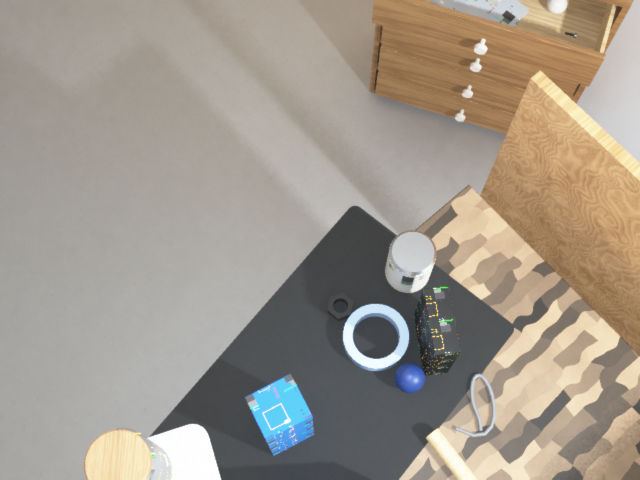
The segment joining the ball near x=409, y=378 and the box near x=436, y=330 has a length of 0.13 meters.
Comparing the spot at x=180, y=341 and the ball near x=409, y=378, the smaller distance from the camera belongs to the ball near x=409, y=378.
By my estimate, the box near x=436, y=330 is 1.35 meters from the camera.
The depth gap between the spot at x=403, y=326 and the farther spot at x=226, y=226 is 0.95 meters.
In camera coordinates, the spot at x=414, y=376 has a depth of 1.44 meters.
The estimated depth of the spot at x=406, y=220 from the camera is 2.44 meters.
